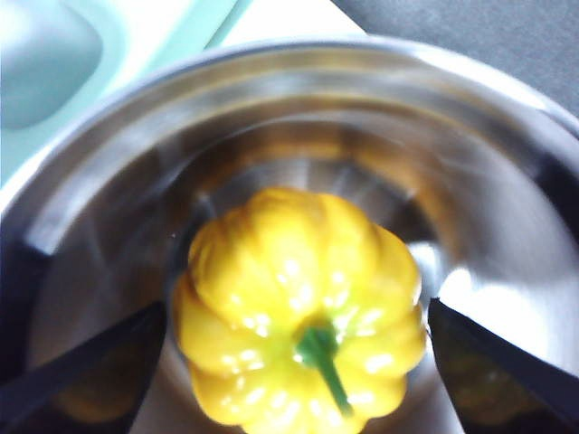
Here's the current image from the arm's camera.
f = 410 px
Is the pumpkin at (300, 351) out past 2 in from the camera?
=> Yes.
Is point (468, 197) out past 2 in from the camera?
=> Yes.
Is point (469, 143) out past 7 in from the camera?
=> No.
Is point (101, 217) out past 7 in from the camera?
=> No.
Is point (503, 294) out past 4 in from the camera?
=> Yes.
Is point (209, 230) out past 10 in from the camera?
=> No.
